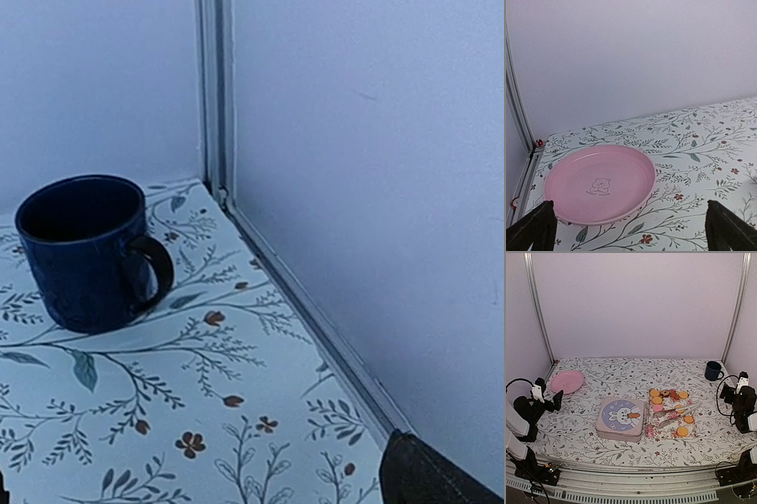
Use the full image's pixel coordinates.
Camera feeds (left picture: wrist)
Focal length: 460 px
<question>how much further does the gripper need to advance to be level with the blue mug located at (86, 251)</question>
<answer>7.1 in.</answer>
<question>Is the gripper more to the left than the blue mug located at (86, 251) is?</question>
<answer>No.</answer>
